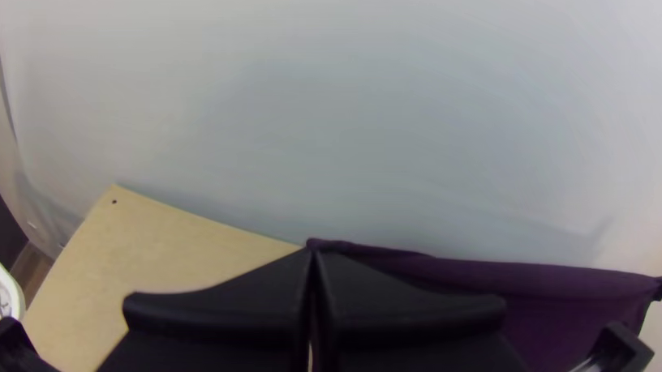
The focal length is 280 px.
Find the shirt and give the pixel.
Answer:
(559, 286)

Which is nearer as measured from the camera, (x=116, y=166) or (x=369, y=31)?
(x=369, y=31)

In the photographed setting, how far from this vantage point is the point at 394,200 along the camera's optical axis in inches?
11.80

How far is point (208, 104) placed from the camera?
24.3 centimetres

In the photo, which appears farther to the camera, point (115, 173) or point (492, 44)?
point (115, 173)

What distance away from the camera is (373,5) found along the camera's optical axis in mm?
179

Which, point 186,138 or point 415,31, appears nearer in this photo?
point 415,31

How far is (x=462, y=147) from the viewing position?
253 millimetres

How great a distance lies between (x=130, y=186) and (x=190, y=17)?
252 mm

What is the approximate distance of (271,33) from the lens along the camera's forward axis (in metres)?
0.199

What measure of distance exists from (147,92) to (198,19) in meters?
0.102

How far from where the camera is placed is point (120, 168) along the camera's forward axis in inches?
11.81

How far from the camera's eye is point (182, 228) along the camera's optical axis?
29.4 cm

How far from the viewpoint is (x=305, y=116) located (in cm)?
24.7

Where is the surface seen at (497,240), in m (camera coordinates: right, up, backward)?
(0.230, -0.075, -0.332)

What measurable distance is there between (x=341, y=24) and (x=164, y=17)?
0.159 metres

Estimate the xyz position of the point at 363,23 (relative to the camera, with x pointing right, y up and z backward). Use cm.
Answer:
(2.7, 12.6, -19.0)

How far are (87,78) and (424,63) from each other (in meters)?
0.365
